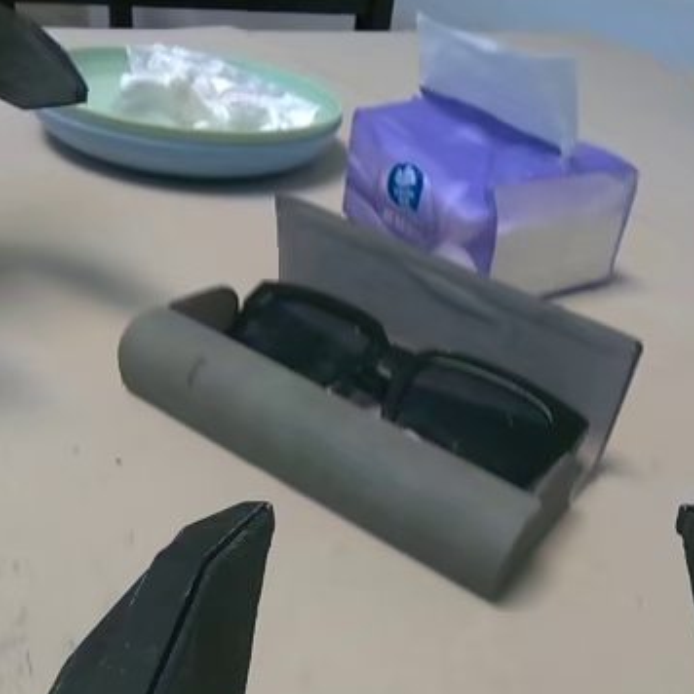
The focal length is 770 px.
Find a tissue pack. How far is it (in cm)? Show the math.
Location: (474, 172)
Opposite edges: (356, 116), (631, 202)
Size in the image = √((631 − 356)² + (202 − 116)²) = 288 px
Actual size ≈ 14.5 cm
Depth = focal length × actual size / size in the image = 770 × 14.5 / 288 = 38.8 cm
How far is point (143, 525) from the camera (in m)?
0.217
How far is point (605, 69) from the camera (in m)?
0.973
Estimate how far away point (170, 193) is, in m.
0.408
